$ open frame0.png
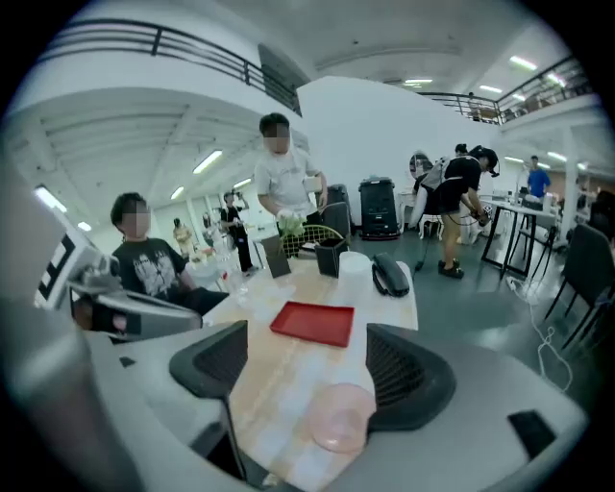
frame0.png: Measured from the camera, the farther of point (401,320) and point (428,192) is point (428,192).
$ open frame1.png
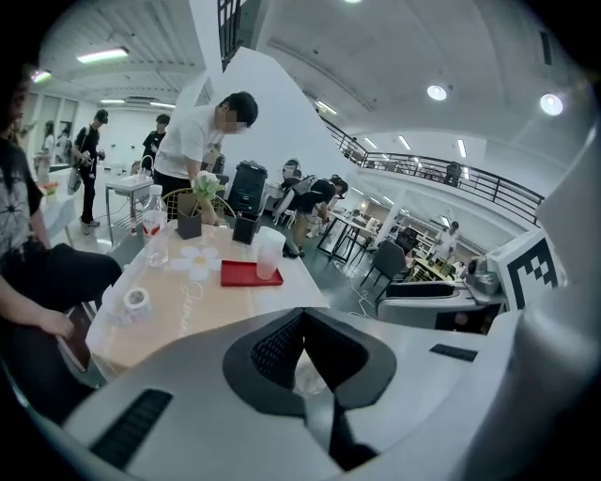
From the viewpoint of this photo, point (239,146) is 253.4 centimeters away.
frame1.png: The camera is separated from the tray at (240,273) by 42.9 centimeters.
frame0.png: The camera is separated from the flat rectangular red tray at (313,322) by 33.5 centimeters.
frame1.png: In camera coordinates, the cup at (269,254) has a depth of 45.6 centimeters.
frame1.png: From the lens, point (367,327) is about 7.0 centimeters away.
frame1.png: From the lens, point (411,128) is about 306.9 centimeters away.
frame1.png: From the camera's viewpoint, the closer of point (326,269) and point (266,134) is point (326,269).
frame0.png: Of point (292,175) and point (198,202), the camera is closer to point (292,175).
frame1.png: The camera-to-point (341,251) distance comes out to 281.6 centimeters.
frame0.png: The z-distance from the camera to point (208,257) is 170.3 centimeters.
